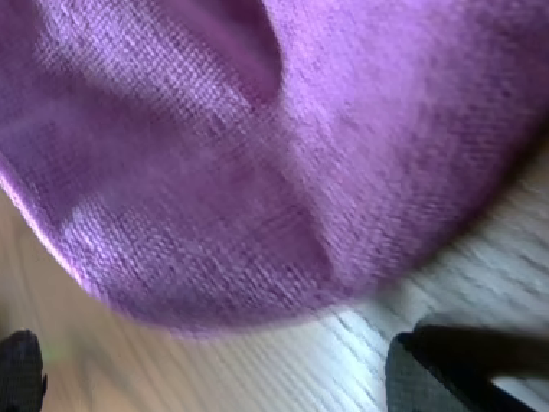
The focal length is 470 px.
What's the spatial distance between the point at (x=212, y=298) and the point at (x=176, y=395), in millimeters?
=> Straight line: 80 mm.
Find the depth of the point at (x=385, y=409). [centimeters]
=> The depth is 10.6 cm.
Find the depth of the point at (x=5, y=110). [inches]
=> Looks like 4.4 in.
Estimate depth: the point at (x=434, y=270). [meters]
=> Roughly 0.095 m.
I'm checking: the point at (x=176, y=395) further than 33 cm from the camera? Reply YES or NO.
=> NO
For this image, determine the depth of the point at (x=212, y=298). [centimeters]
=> 10.6 cm from the camera.
